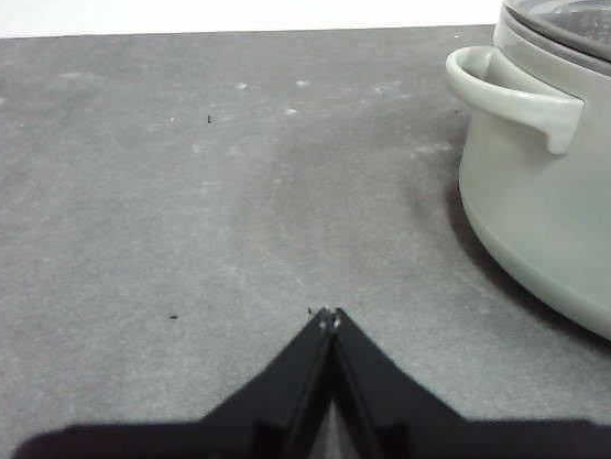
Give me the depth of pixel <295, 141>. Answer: 43.2 centimetres.
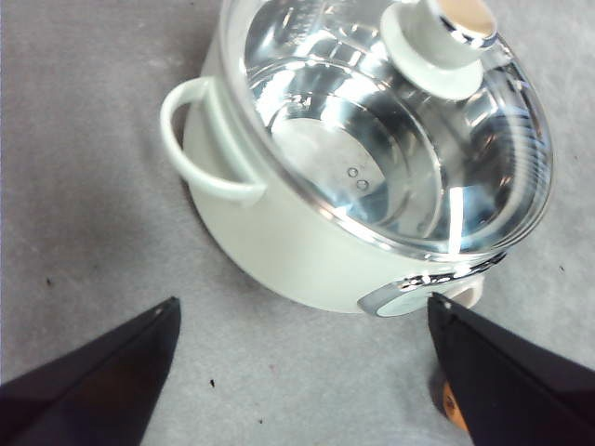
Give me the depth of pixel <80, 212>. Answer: 30.4 centimetres.
